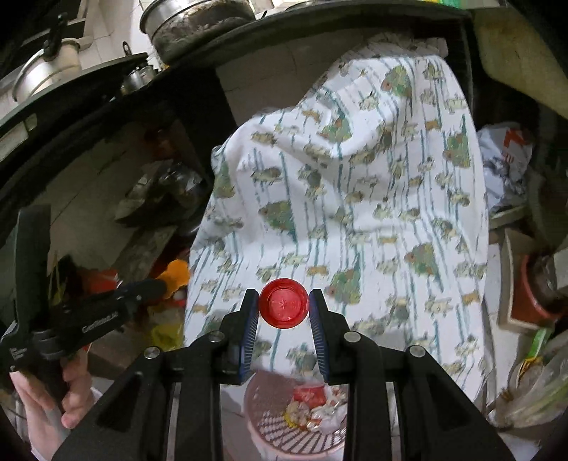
How much distance separates the camera from point (369, 257)? Give it in meters. A rough figure will do. Answer in a sentence.
=> In camera coordinates, point (369, 257) has a depth of 0.39 m.
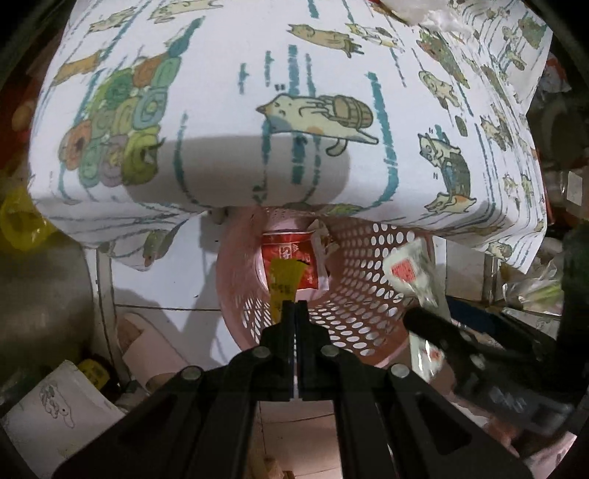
How much distance separates the camera from point (270, 436)? Give it in meters. A rough figure will do. Answer in a sentence.
=> In camera coordinates, point (270, 436) has a depth of 0.42 m.
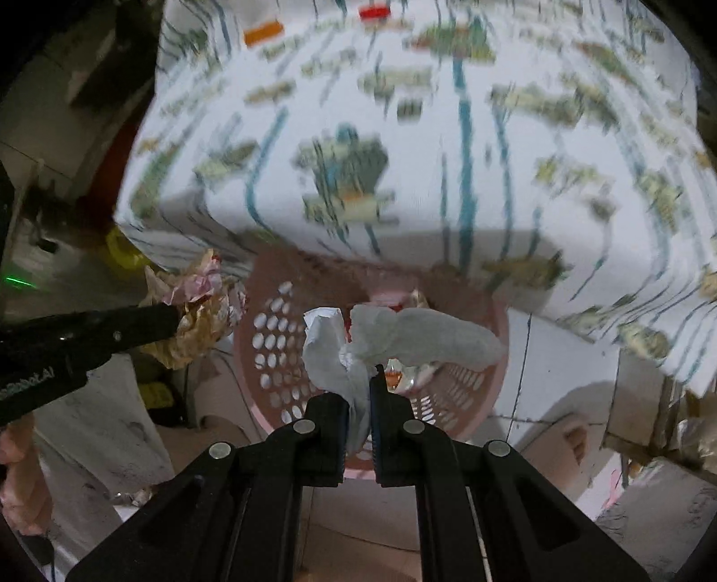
How much distance separates the camera from point (511, 155)? Give it in meters. A rough figure will do. Answer in a sentence.
=> In camera coordinates, point (511, 155) has a depth of 0.09 m.
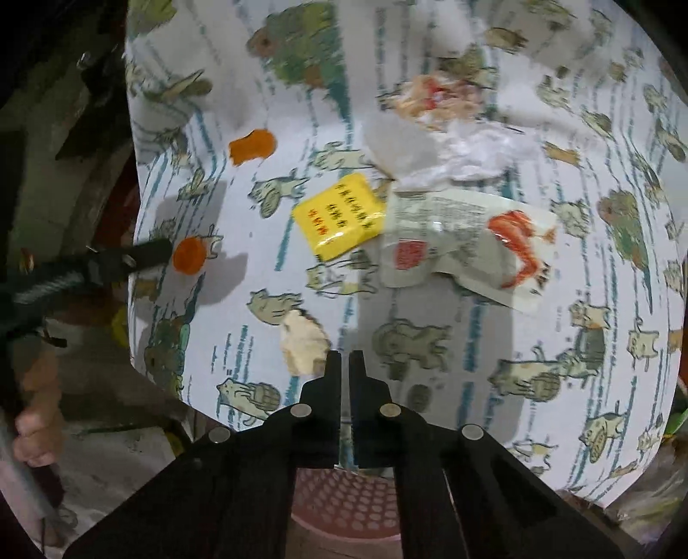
How much distance separates the camera from point (414, 281)? Give it in meters. A rough figure will do. Answer in a sentence.
=> In camera coordinates, point (414, 281) has a depth of 0.15 m.
